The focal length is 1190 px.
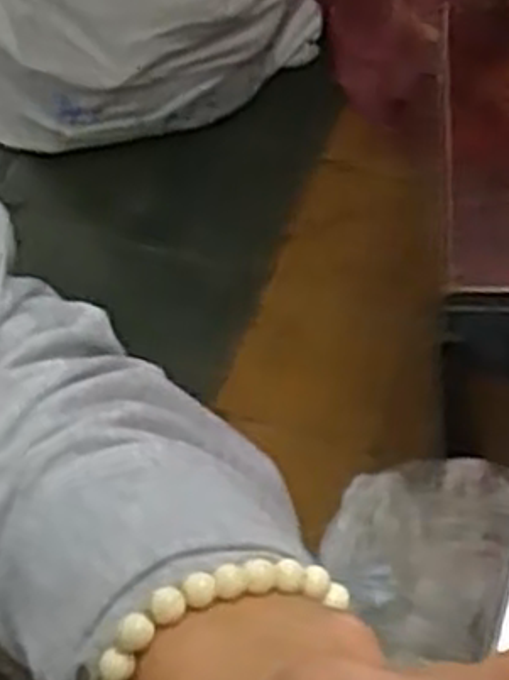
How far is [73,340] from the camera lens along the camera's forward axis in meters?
0.360

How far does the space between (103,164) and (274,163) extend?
9.21 inches

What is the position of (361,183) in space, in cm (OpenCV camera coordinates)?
(15.0, -22.0, 165.7)

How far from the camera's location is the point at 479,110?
0.911 meters

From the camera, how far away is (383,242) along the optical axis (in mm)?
1646

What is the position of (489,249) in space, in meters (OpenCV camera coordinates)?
(0.164, -0.063, 0.817)

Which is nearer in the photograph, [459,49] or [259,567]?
[259,567]

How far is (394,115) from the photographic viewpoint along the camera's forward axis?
1625mm

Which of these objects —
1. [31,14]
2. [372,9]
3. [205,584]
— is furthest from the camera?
[372,9]

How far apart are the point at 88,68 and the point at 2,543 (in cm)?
125.6

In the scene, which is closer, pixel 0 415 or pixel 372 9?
pixel 0 415

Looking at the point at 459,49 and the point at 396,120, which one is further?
the point at 396,120

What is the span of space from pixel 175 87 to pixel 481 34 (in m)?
0.674

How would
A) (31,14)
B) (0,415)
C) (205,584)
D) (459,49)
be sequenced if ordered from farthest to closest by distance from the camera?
(31,14) > (459,49) > (0,415) > (205,584)

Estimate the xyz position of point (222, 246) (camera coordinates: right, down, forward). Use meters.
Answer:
(-0.042, -0.128, 1.618)

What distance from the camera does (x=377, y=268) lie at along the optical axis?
1.591 meters

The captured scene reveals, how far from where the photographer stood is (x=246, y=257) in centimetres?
161.5

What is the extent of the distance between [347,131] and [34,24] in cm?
44.6

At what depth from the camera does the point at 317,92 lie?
171.8 centimetres

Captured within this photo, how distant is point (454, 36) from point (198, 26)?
58.0 cm

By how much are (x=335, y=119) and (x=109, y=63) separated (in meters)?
0.350

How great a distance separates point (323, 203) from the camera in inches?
66.60

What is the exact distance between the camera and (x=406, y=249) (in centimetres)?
162.0
